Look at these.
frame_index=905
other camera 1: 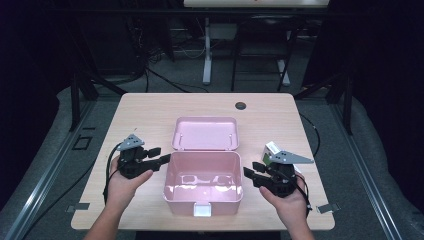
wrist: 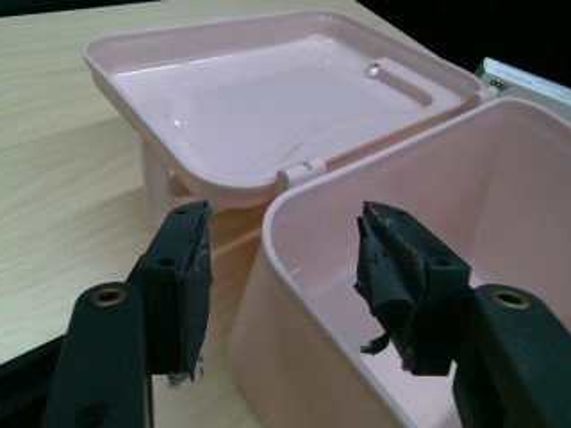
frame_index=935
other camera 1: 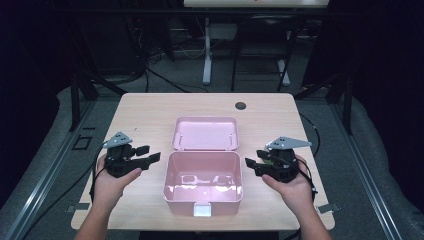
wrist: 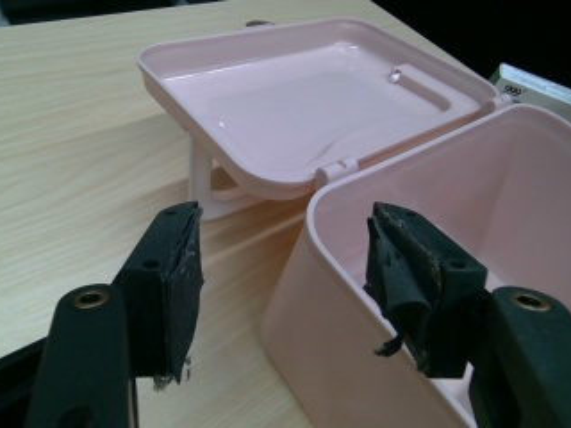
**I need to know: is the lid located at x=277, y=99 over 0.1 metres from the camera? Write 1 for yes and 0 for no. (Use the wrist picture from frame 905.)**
1

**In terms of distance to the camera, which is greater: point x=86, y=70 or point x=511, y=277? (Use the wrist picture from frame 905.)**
point x=86, y=70

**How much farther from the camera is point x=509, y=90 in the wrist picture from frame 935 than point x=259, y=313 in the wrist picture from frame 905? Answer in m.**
0.218

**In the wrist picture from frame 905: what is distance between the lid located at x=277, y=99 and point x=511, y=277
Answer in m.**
0.214

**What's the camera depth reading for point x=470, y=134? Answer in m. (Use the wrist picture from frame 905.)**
0.239

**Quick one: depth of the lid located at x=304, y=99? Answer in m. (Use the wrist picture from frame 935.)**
0.282

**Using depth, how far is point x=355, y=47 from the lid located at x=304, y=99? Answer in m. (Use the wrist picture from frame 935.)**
0.110

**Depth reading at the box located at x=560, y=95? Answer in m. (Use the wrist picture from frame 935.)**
0.373

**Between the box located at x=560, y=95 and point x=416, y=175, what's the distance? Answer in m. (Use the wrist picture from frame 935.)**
0.239

